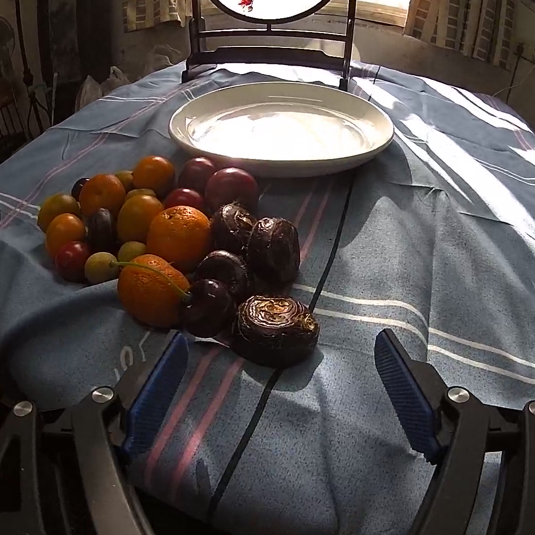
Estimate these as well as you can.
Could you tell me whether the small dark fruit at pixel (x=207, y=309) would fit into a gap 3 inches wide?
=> yes
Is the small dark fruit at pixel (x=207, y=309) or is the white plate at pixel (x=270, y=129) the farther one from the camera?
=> Seen from the camera, of the small dark fruit at pixel (x=207, y=309) and the white plate at pixel (x=270, y=129) the further one is the white plate.
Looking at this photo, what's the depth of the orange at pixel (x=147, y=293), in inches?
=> The orange at pixel (x=147, y=293) is at a depth of 5.7 inches.
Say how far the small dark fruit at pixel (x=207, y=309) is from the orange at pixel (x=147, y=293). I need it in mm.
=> The estimated distance from the orange at pixel (x=147, y=293) to the small dark fruit at pixel (x=207, y=309) is 34 millimetres.
